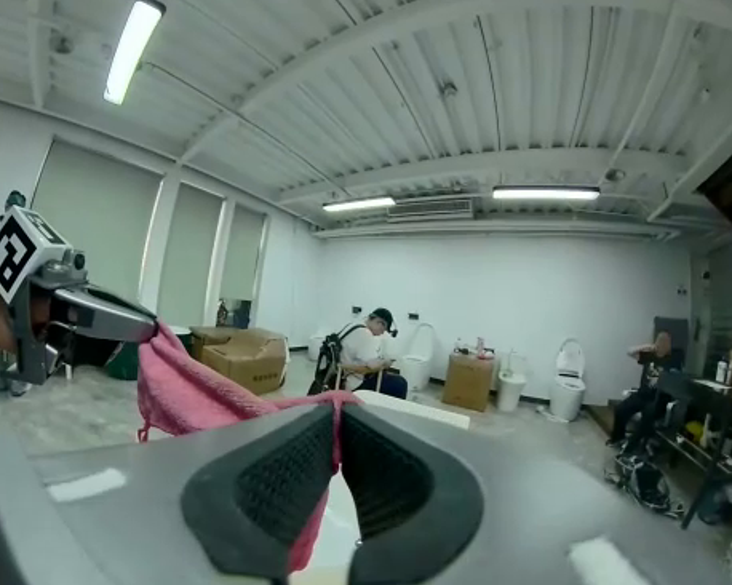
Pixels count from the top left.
Input: Can you tell if point (x=411, y=214) is closer to the camera than point (x=149, y=197)? Format: JSON
Output: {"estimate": false}
Input: depth of point (x=505, y=280)
In metres, please. Format: JSON
Output: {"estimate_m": 3.82}
Input: Report the depth value at point (x=366, y=135). In metres, please. Format: JSON
Output: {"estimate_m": 2.39}
Input: What's the z-distance of point (x=491, y=80) from the camera? In metres, please. Format: JSON
Output: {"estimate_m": 1.46}
